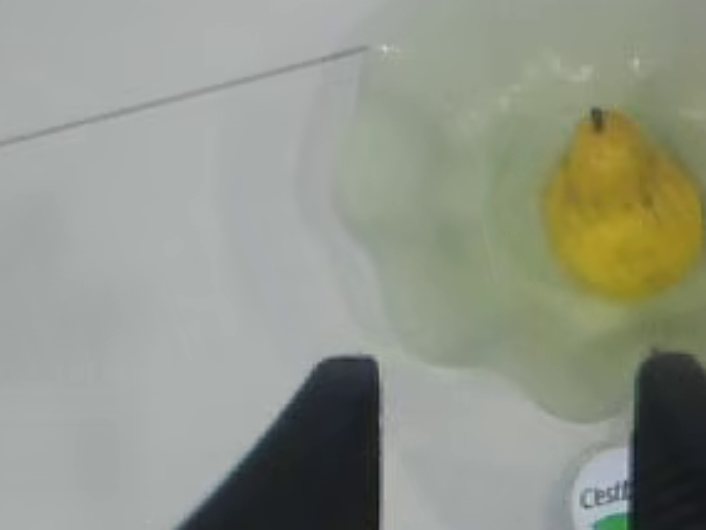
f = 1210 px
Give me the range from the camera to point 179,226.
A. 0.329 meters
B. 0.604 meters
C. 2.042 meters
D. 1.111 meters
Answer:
B.
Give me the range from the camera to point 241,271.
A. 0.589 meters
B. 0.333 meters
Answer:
A.
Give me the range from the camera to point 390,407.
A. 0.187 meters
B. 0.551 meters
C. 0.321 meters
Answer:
B.
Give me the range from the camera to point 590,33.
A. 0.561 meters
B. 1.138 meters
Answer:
A.
